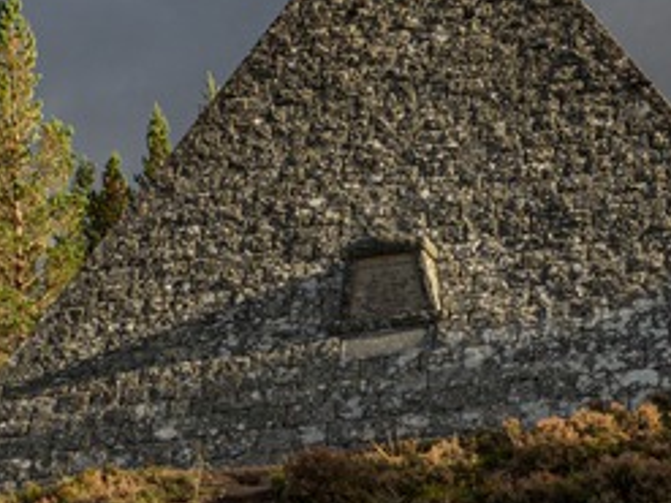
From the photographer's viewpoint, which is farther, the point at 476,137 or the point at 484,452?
the point at 476,137

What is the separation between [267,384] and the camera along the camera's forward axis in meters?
18.5

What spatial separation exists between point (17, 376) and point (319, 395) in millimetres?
5275

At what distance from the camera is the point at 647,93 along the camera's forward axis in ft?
66.6

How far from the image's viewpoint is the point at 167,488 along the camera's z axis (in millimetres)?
16017

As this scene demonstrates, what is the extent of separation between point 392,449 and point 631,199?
236 inches

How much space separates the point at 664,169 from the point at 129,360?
912 centimetres

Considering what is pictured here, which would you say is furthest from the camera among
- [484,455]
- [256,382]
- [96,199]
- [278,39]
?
[96,199]

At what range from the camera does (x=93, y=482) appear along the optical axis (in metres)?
16.1

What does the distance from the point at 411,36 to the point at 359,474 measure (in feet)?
31.4

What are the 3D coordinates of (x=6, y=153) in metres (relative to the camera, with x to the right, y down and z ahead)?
(-9.76, -2.92, 33.87)

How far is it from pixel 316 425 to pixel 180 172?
19.4ft

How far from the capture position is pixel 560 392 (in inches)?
694

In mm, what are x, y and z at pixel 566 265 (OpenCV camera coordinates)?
(3513, 228, 18893)

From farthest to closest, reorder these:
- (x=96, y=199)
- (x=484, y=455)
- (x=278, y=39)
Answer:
(x=96, y=199), (x=278, y=39), (x=484, y=455)

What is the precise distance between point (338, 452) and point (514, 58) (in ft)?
28.0

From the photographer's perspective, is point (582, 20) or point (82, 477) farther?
point (582, 20)

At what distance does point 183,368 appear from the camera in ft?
62.2

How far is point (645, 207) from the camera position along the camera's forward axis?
62.9ft

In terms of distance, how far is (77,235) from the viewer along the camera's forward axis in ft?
117

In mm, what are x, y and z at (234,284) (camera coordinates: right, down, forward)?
(-1728, 555, 19744)

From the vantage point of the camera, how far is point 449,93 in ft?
68.4

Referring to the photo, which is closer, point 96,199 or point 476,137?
point 476,137
